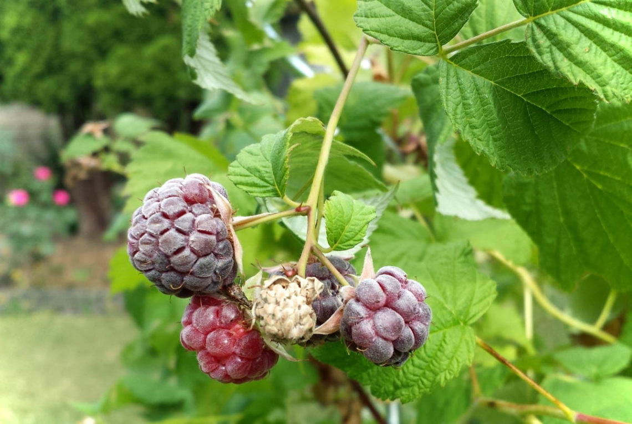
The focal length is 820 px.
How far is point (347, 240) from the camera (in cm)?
14.5
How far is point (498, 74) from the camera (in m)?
0.162
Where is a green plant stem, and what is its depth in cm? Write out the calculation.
Location: (325, 157)
Endpoints: (298, 273), (362, 36)
Size in the image = √((362 - 298)² + (273 - 36)²) = 245 px
True size ≈ 4.4 cm
Depth = focal length · true size / size in the image = 820 · 4.4 / 245 = 14.7 cm
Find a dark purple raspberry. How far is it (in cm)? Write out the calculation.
Location: (183, 238)
Endpoints: (170, 180), (194, 294)
Size in the image = √((194 - 170)² + (294 - 180)²) = 116 px
True size ≈ 2.1 cm
Depth = focal length · true size / size in the image = 820 · 2.1 / 116 = 14.8 cm
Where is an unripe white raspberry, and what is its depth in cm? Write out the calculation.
Location: (287, 307)
Endpoints: (274, 339), (298, 276)
Size in the image = √((298 - 274)² + (339 - 276)²) = 67 px
True size ≈ 1.1 cm
Depth = focal length · true size / size in the image = 820 · 1.1 / 67 = 13.5 cm
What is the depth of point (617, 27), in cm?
15.3
